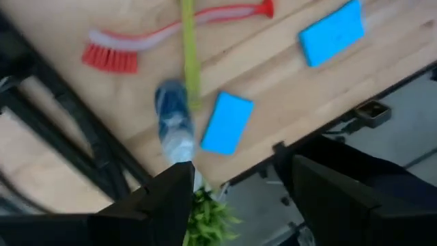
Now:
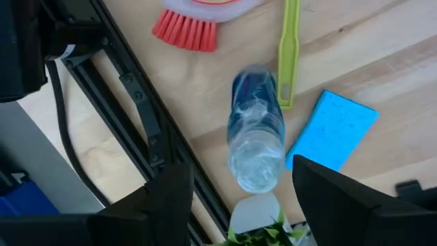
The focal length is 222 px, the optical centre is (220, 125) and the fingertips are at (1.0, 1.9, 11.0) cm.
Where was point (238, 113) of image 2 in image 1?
[164, 121]
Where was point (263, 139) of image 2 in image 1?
[181, 136]
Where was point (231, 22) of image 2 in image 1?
[147, 50]
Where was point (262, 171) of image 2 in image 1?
[184, 155]
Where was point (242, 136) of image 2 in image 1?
[169, 137]
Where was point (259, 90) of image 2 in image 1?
[174, 103]
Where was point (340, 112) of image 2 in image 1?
[231, 105]
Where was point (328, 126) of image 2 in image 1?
[225, 116]
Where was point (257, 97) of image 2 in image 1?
[175, 109]
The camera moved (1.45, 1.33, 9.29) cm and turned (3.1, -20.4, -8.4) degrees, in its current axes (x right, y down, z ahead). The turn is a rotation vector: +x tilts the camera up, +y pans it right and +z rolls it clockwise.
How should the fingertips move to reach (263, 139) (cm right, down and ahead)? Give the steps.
Match in image 1: (181, 136)
Lens distortion: small
Without the rotation = (181, 136) rotated by (-3.1, 20.4, 8.4) degrees = (259, 148)
Disparity in y = 148 − 139 = 9 px, too small to triangulate
Estimated depth ≈ 12.1 cm
Right of the camera = (x − centre x) × depth ÷ focal length = (263 − 220) × 12.1 ÷ 222 = 2.3 cm
Down from the camera = (y − centre y) × depth ÷ focal length = (139 − 125) × 12.1 ÷ 222 = 0.8 cm
From the fingertips = (right, down, depth) − fingertips = (2.3, 0.8, 12.1) − (1.0, 1.9, 11.0) = (1.3, -1.1, 1.1) cm
Between the fingers? maybe
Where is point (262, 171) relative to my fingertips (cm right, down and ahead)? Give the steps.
Match in image 1: (184, 155)
Lens distortion: small
Without the rotation = (184, 155) rotated by (-3.1, 20.4, 8.4) degrees = (259, 168)
Disparity in x = 259 − 262 = -3 px, too small to triangulate
Estimated depth ≈ 11.6 cm
Right of the camera = (x − centre x) × depth ÷ focal length = (262 − 220) × 11.6 ÷ 222 = 2.2 cm
Down from the camera = (y − centre y) × depth ÷ focal length = (171 − 125) × 11.6 ÷ 222 = 2.4 cm
From the fingertips = (right, down, depth) − fingertips = (2.2, 2.4, 11.6) − (1.0, 1.9, 11.0) = (1.2, 0.5, 0.6) cm
Between the fingers? yes
